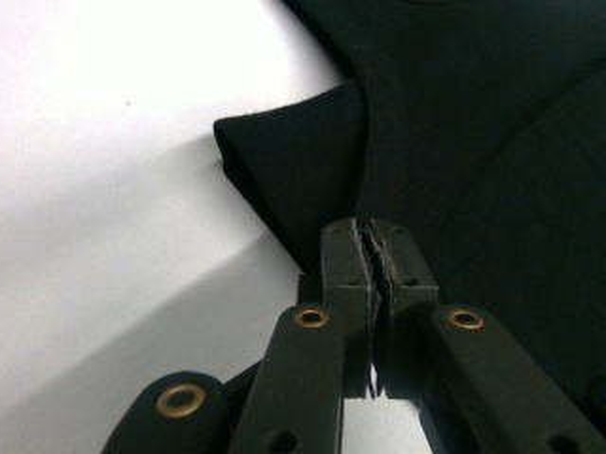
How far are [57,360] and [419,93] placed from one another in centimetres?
16.1

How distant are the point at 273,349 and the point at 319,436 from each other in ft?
0.060

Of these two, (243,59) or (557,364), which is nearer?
(557,364)

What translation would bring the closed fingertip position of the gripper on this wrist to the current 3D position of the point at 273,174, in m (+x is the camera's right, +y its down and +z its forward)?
(-0.024, -0.022, 0.006)

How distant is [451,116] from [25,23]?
0.539 feet

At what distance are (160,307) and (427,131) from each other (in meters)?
0.124

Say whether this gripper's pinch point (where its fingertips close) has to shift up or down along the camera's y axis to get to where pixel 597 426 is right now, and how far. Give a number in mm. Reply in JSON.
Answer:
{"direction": "down", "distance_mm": 19}

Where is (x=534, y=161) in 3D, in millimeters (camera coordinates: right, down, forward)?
(113, -32, 194)

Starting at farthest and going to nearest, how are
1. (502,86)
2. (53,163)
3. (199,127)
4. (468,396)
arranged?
1. (502,86)
2. (199,127)
3. (53,163)
4. (468,396)

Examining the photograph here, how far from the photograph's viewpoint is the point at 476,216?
0.166 m

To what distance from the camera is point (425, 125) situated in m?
0.171

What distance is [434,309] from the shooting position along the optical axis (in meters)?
0.073

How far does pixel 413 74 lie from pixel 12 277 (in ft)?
0.536

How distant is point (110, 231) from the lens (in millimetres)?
121

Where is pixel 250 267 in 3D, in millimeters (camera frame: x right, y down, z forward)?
(-16, 13, 129)

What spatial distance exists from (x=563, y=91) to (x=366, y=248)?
7.96 inches

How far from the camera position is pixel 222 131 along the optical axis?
11.6cm

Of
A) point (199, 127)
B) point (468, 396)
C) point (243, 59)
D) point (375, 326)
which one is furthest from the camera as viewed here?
point (243, 59)

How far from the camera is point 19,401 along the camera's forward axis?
0.322 ft

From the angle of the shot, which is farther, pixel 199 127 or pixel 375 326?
pixel 199 127

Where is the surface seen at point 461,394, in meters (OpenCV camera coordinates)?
(0.023, 0.024, 0.057)

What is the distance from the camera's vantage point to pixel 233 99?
15.7 cm

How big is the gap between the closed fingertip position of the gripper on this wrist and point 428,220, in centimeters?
5.2

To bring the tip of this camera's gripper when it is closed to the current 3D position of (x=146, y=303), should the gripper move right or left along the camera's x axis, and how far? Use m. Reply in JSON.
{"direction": "left", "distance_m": 0.059}

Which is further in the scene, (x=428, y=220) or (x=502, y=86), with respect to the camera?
(x=502, y=86)

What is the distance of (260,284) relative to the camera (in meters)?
0.128

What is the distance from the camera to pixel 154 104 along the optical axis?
0.145 metres
